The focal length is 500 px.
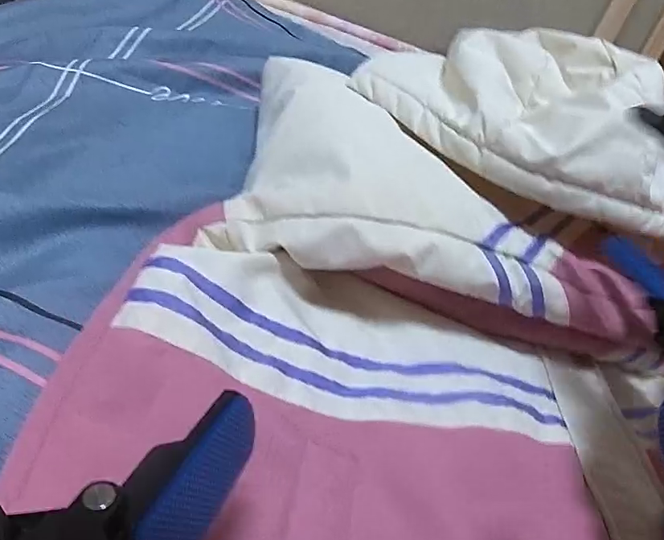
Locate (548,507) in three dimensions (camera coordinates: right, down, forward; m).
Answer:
(0.095, 0.113, 0.196)

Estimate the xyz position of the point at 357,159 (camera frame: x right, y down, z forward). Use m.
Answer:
(0.013, -0.062, 0.275)

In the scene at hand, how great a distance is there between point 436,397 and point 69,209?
218 mm

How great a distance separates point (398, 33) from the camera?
96.6cm

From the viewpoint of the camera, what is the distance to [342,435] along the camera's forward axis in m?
0.203

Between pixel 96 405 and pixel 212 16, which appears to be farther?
pixel 212 16

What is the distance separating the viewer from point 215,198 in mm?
309

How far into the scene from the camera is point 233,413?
0.377 ft

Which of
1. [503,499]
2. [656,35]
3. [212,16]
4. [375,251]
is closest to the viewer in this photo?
[503,499]

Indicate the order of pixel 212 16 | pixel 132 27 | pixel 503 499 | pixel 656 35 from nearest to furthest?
pixel 503 499 → pixel 132 27 → pixel 212 16 → pixel 656 35

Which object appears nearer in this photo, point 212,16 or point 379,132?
point 379,132

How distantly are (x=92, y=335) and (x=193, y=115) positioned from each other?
24.5 centimetres

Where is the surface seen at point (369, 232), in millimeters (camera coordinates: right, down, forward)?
(18, -19, 245)

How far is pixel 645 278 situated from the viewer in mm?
264

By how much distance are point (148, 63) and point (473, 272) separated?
1.209ft

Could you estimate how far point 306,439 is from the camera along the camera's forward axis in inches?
7.64

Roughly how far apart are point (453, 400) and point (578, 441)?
0.082m

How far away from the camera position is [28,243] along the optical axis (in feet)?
0.733

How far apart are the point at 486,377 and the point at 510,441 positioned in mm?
44

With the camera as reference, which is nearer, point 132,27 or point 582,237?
point 582,237

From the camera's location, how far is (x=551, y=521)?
18.9 cm

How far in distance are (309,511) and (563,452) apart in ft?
0.486

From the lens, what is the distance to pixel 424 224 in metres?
0.248
